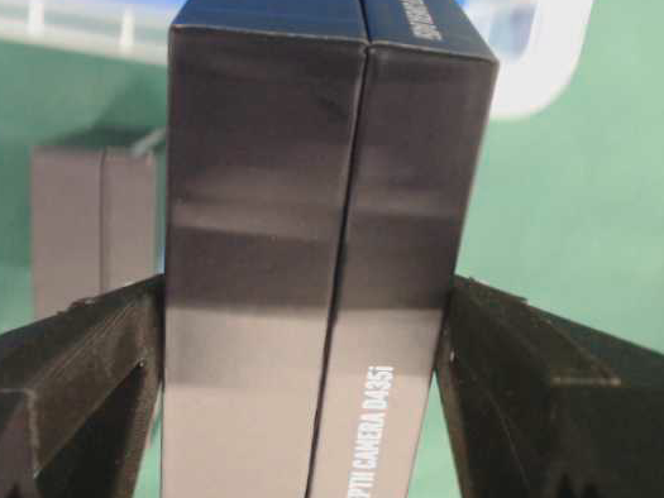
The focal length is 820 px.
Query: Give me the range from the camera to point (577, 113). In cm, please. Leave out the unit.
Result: 43.7
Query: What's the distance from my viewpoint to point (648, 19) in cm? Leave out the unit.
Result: 42.4
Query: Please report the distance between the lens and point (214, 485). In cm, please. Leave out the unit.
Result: 15.9
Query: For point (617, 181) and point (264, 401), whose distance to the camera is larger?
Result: point (617, 181)
